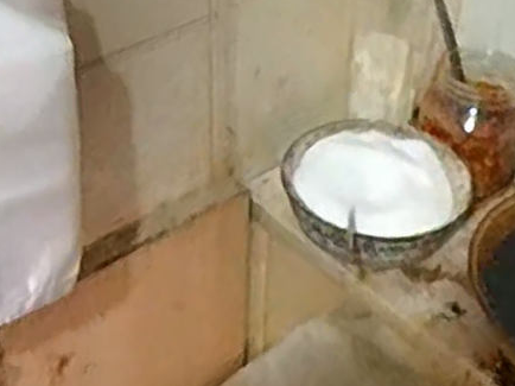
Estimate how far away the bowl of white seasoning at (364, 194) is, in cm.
68.3
